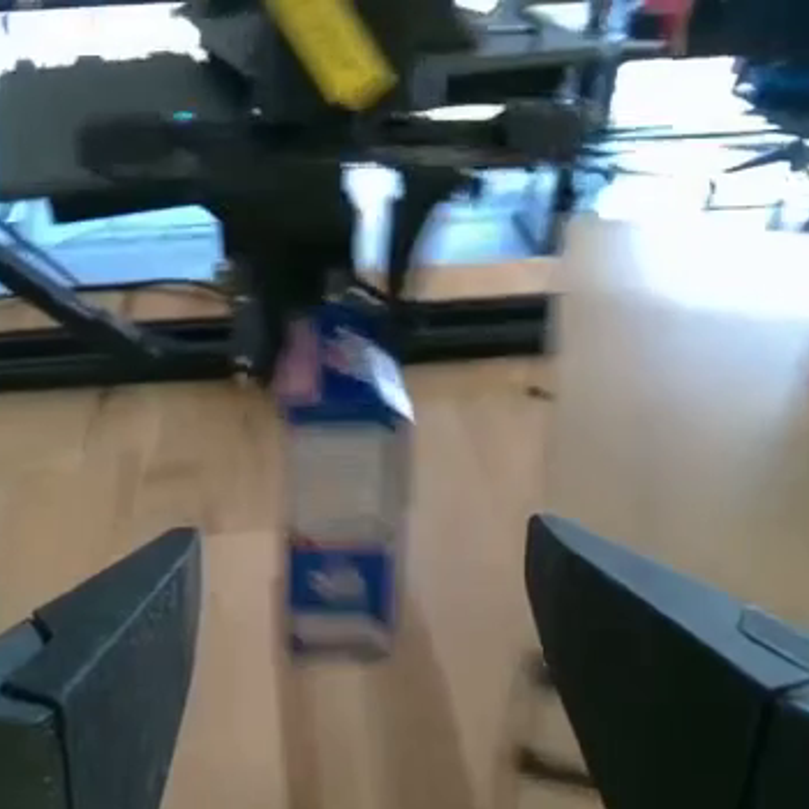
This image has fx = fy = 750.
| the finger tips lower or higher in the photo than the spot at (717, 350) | lower |
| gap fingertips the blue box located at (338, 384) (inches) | 6.0 |
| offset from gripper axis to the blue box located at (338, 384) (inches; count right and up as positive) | (0.1, -0.9) |
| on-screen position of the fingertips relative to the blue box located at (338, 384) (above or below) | below |
